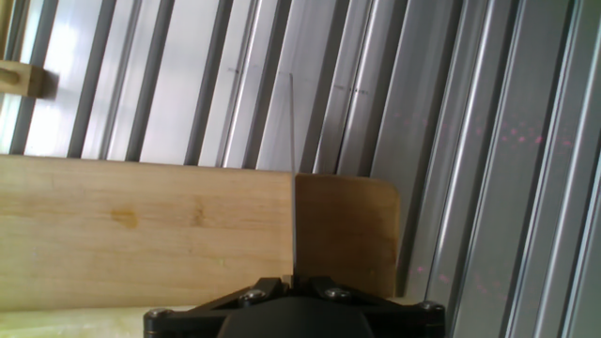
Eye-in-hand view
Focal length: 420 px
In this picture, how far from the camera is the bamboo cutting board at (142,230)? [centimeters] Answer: Around 27.7cm
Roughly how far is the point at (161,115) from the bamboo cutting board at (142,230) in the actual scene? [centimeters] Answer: Around 7.9cm
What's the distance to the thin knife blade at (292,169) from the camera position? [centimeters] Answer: Around 28.7cm
